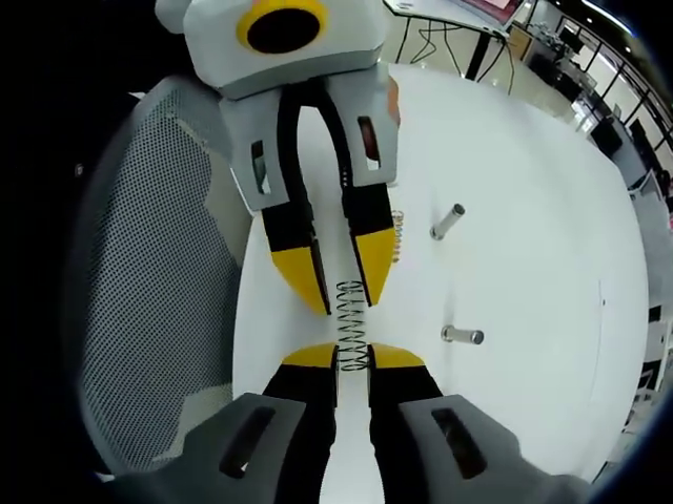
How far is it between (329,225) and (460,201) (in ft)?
0.518

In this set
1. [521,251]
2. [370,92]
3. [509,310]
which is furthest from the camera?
[521,251]

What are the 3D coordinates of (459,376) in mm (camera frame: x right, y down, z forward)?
(116, 129, 177)

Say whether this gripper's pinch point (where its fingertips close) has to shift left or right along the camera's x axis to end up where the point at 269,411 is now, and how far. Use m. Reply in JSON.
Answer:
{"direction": "left", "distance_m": 0.026}

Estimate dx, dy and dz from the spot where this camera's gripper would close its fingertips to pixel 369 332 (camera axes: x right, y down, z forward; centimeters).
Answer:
(1.9, 1.6, 7.1)

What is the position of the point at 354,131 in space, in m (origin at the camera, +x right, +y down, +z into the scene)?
(0.005, -0.054, 0.092)

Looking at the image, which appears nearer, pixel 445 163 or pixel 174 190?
pixel 174 190

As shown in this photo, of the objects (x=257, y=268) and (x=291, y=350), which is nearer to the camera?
(x=291, y=350)

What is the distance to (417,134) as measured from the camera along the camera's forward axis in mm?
272

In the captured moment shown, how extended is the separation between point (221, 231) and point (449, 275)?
0.260 metres

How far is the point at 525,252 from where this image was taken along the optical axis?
0.216 meters

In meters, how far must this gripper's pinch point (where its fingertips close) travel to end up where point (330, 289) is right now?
0.090

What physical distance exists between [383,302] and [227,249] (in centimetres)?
19.0

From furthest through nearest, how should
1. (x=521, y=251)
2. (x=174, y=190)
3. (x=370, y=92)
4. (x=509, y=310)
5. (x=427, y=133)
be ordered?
(x=427, y=133) > (x=521, y=251) > (x=509, y=310) > (x=174, y=190) > (x=370, y=92)

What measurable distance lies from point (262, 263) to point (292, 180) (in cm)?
14.1

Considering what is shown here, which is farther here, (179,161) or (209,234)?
(209,234)

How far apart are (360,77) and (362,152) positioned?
1.51 inches

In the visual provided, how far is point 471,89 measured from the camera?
0.323 metres

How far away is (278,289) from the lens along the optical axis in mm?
211

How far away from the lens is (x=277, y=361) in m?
0.189

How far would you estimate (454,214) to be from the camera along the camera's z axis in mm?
172

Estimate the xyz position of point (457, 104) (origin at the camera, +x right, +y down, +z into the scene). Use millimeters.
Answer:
(205, -262, 302)

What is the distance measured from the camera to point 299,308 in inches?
8.08

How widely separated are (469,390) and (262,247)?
26.9 cm

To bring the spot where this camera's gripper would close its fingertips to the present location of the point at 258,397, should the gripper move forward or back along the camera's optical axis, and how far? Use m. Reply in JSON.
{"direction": "back", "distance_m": 0.069}

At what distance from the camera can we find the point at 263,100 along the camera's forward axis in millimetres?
81

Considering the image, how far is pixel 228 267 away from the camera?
9.65 inches
